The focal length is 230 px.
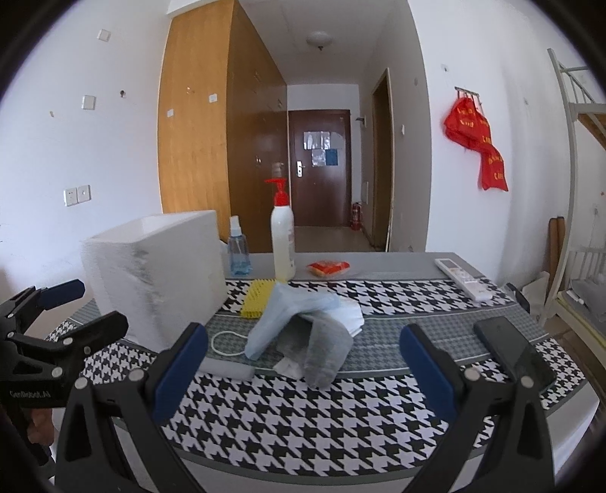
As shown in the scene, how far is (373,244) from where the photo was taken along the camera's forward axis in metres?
2.94

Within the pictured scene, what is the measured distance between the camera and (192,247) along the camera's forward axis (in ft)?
0.96

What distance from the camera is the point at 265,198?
2.36m

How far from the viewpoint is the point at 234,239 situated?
47.3cm

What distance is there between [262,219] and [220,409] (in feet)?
7.08

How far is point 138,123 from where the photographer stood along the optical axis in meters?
1.07

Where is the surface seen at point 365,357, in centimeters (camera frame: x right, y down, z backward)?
(7.6, 12.3, -26.1)

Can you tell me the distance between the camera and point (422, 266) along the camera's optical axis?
511 mm

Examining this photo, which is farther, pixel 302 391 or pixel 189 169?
pixel 189 169

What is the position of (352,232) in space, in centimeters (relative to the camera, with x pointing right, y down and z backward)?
(77.9, -41.1, -365.4)

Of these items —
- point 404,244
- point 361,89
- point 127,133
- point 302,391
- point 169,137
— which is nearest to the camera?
point 302,391

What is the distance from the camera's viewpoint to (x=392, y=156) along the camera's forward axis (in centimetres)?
188.1

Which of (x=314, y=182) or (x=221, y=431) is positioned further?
(x=314, y=182)

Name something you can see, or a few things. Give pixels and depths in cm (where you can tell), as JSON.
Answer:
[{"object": "white pump bottle", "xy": [283, 242], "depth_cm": 43.5}, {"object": "black phone", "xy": [511, 349]}, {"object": "pale blue pleated face mask", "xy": [288, 315], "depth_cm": 23.9}, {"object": "grey sock", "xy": [325, 349], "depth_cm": 23.1}]

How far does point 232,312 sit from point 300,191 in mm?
3709

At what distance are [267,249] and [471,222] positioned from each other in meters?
1.99

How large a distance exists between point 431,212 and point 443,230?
147mm

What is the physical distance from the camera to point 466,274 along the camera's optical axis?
40.6 centimetres
